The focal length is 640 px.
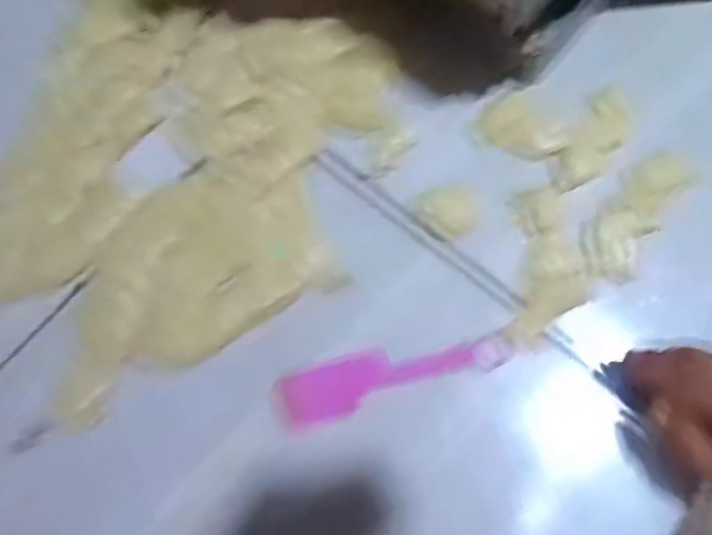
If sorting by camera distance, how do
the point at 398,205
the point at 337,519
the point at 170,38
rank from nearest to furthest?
the point at 337,519, the point at 398,205, the point at 170,38

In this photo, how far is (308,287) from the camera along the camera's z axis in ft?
1.820

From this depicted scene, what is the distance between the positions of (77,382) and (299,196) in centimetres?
22.9

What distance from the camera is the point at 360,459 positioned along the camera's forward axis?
51.0cm

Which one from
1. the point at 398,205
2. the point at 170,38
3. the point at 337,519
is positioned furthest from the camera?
the point at 170,38

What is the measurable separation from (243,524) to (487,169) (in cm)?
34.2

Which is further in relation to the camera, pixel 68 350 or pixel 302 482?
pixel 68 350

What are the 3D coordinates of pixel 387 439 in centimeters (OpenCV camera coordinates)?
(2.8, 13.5, 51.0)

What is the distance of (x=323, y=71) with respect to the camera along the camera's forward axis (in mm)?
587

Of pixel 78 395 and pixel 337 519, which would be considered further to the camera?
pixel 78 395

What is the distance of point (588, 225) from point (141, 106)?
1.340 feet

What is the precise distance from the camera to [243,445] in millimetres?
516

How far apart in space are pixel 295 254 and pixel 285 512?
204mm

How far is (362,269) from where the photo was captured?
21.81 inches

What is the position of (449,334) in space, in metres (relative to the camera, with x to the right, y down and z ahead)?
(0.080, 0.055, 0.523)

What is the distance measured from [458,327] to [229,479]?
8.23 inches

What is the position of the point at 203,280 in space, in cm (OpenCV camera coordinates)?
(-11.9, 0.9, 55.7)

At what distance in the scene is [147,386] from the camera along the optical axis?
0.543 meters

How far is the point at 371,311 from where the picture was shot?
543 mm

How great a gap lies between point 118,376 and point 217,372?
80 millimetres

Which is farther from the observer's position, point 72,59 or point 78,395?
point 72,59

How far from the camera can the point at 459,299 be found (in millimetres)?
529

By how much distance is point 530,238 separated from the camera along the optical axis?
52.0 cm
